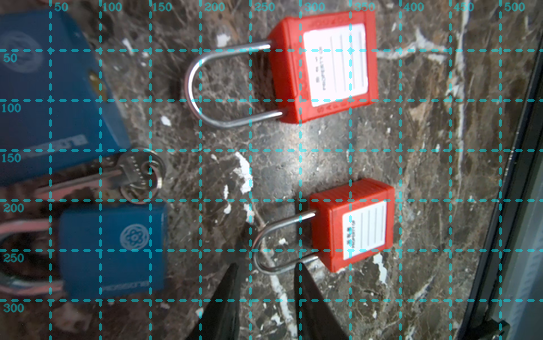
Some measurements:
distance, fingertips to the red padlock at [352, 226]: 2 inches
